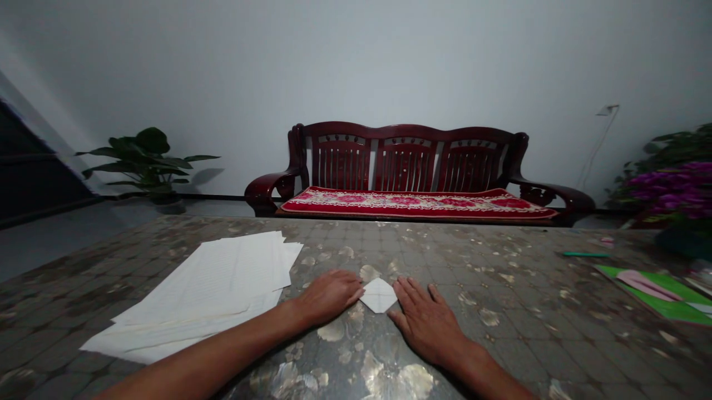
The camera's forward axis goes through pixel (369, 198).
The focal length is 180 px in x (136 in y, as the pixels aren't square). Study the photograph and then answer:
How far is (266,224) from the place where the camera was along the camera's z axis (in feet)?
2.02

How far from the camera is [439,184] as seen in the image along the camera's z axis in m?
1.43

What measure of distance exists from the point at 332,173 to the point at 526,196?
146.0cm

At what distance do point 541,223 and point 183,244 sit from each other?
60.71 inches

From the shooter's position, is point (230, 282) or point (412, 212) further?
point (412, 212)

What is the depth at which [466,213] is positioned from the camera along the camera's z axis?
1.00 meters

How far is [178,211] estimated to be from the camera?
64.42 inches

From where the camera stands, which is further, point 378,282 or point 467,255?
point 467,255

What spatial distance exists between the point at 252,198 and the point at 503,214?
1.39 meters

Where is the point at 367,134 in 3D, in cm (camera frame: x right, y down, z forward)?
(-1.4, -60.6, 125.9)

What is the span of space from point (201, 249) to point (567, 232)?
47.89 inches

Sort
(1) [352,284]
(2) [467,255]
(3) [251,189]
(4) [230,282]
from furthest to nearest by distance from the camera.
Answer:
1. (3) [251,189]
2. (2) [467,255]
3. (4) [230,282]
4. (1) [352,284]

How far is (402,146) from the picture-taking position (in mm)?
1322

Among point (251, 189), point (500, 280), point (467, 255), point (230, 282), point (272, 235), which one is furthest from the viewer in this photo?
point (251, 189)

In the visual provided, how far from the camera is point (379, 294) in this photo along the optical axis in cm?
36.5

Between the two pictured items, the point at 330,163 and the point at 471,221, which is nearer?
the point at 471,221

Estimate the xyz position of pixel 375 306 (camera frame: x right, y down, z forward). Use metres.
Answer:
(0.011, 0.282, 0.339)

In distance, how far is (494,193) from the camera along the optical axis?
1.42m

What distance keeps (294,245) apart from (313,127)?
1.20 m

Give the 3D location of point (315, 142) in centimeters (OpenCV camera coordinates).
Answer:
(-40.8, -55.9, 133.1)

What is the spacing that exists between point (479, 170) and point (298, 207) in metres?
1.40

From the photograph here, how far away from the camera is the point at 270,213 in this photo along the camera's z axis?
928mm

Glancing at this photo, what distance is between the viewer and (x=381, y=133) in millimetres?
1263
